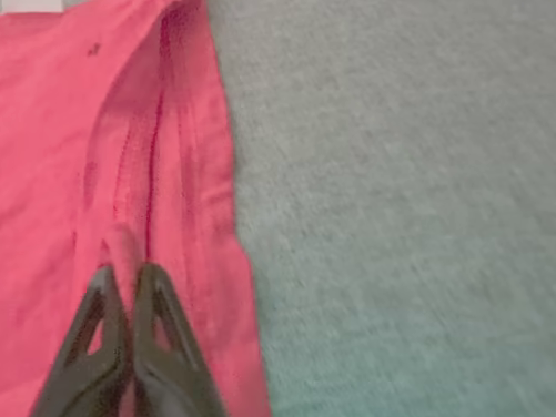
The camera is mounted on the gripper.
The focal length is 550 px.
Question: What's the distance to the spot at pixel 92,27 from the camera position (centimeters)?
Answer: 21.4 cm.

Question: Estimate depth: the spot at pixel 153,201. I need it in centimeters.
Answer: 15.7 cm.

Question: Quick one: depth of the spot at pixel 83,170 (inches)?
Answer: 6.3 in.

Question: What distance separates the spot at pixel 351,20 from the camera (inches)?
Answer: 8.6 in.

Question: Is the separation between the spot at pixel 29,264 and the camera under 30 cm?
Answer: Yes.

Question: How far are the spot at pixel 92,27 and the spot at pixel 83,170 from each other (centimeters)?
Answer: 8.3 cm.

